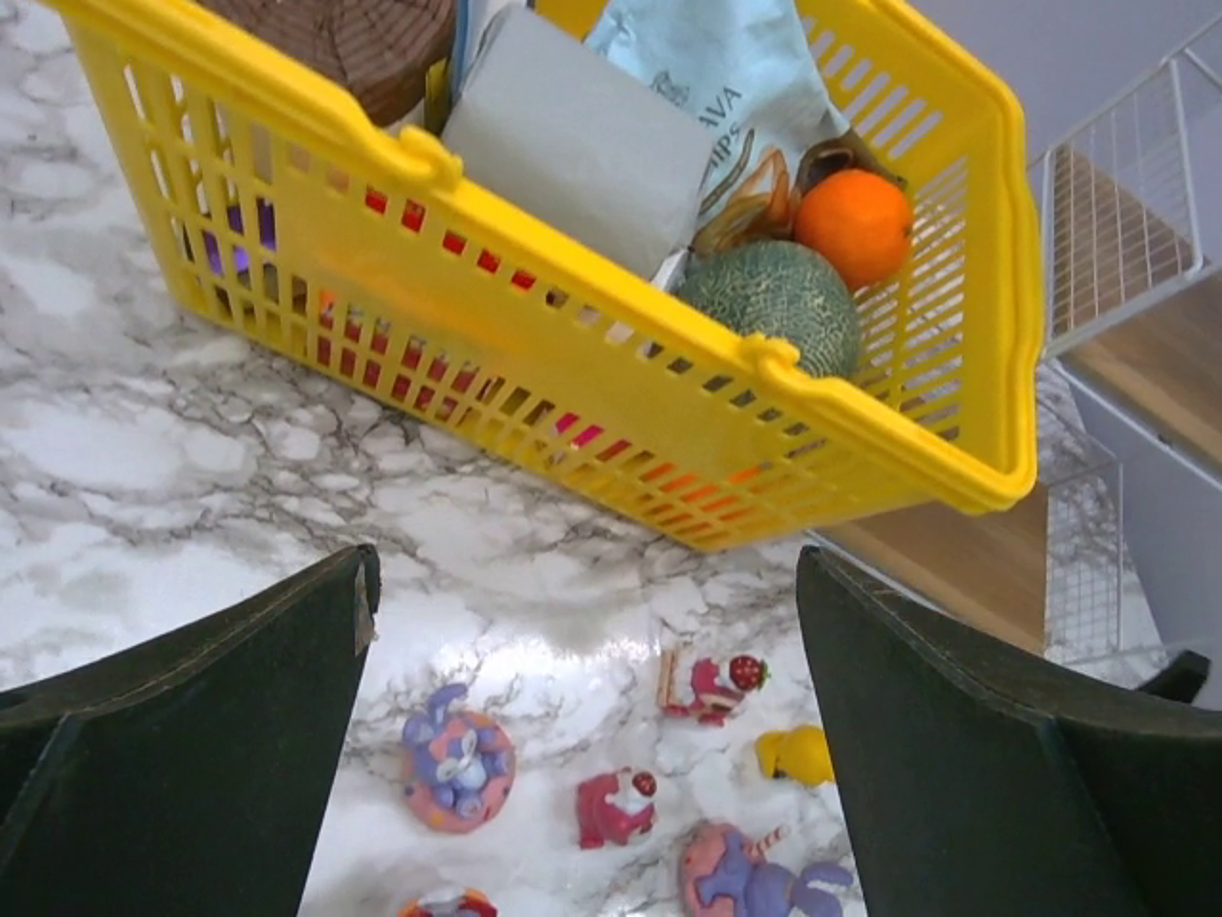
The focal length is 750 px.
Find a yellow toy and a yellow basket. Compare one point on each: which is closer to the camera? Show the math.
Yellow toy: pixel (795, 753), depth ≈ 47.2 cm
Yellow basket: pixel (405, 281), depth ≈ 33.5 cm
Compare the depths: 33.5 < 47.2
Answer: yellow basket
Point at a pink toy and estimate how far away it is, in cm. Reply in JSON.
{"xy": [617, 812], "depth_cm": 39.4}
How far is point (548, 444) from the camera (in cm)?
44.4
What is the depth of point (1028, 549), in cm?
68.8
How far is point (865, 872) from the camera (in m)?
0.110
